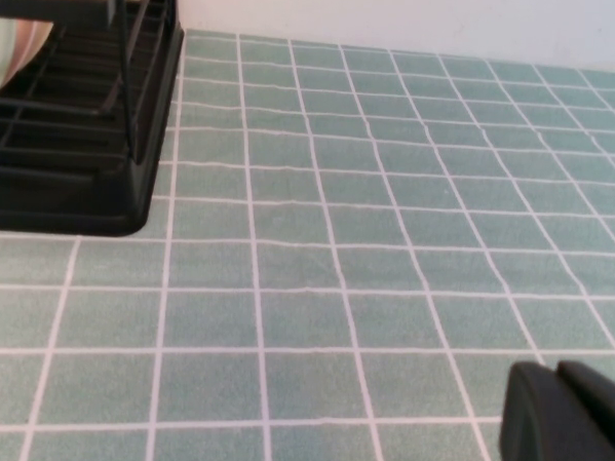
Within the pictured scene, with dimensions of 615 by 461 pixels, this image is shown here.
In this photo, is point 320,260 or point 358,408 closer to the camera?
point 358,408

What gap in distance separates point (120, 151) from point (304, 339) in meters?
0.146

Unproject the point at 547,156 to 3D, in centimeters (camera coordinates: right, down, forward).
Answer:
(17.8, -5.5, 46.6)

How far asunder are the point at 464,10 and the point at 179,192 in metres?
0.322

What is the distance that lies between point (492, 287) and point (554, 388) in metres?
0.256

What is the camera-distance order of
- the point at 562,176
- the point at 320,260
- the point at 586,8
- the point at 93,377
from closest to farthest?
the point at 93,377 < the point at 320,260 < the point at 562,176 < the point at 586,8

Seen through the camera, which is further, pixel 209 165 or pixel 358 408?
pixel 209 165

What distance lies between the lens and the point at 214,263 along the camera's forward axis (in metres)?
0.325

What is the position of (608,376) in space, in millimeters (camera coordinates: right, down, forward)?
(151, 73, 316)

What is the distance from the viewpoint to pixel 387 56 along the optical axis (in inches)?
21.42

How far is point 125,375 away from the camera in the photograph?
10.48 inches

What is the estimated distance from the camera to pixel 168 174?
0.373 meters

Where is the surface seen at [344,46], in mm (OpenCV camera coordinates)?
(32, -161, 545)

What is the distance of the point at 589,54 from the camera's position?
0.583 metres

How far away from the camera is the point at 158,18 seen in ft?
1.486

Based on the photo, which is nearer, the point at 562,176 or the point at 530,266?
the point at 530,266

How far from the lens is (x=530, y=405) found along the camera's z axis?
0.098 metres

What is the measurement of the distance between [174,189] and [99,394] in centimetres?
14.1

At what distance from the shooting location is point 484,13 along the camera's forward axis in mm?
544

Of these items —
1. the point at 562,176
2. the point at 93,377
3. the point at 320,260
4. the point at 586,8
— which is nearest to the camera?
the point at 93,377

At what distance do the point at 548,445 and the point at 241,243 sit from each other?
0.868 ft

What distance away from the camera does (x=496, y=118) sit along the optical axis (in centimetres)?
49.5

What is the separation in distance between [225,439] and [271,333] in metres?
0.060
